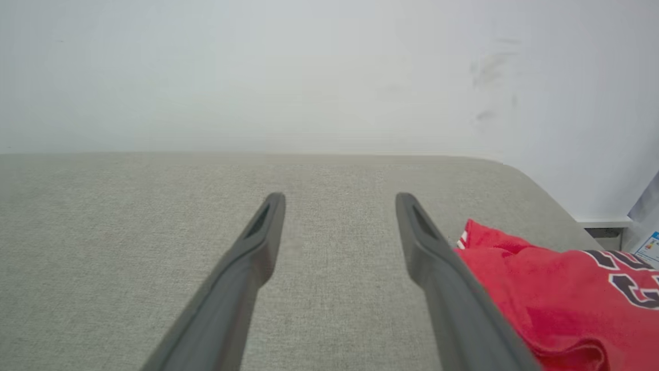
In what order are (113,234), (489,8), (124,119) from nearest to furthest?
(113,234) < (489,8) < (124,119)

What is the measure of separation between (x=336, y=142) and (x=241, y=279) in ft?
1.891

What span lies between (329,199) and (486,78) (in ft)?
1.434

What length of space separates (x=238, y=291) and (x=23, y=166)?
60.0cm

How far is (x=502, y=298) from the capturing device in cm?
20.2

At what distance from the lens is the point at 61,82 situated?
0.572m

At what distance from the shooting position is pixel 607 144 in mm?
622

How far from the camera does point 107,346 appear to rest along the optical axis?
0.201m

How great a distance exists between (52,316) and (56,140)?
62.9 centimetres

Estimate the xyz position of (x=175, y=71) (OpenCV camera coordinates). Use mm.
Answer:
(-306, -228, 558)

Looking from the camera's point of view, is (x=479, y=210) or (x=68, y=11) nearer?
(x=479, y=210)

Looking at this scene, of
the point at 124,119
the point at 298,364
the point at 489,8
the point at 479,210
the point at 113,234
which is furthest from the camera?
the point at 124,119

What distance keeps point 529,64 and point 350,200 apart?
0.487m

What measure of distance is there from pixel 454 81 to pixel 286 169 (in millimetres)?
390

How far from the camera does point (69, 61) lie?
551mm

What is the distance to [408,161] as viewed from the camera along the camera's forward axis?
0.448m

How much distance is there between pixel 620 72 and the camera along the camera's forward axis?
1.756ft

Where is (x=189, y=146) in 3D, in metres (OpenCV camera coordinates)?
(-0.320, -0.090, 0.644)

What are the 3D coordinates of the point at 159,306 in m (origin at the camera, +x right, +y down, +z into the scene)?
(-0.137, 0.098, 0.226)

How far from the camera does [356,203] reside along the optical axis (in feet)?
1.130

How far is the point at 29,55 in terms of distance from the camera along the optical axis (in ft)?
1.789

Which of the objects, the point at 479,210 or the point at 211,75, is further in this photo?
the point at 211,75
